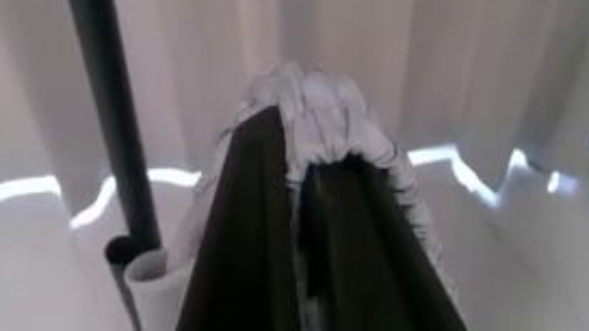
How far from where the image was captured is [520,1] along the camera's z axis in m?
1.176

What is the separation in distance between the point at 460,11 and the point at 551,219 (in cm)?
46.7

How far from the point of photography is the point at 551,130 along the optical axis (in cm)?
138.9

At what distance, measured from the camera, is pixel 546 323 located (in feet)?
4.151

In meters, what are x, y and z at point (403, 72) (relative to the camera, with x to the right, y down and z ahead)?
(0.196, -0.170, 1.302)

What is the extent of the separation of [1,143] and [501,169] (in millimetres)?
985

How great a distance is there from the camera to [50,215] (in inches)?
55.03

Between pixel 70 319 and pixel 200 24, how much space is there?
580mm

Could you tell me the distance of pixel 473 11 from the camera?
4.012 feet

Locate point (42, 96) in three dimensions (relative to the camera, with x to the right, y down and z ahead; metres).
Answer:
(-0.436, -0.119, 1.178)

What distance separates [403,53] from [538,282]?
19.02 inches

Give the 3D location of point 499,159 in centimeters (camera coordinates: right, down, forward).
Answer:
(39.5, -1.3, 141.0)

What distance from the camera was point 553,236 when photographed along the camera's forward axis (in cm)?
138.4

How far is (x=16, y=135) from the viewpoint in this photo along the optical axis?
1326 millimetres

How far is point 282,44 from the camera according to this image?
1.204 meters

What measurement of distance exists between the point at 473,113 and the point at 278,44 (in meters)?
0.429

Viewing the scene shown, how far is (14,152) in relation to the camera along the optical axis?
136.7 centimetres
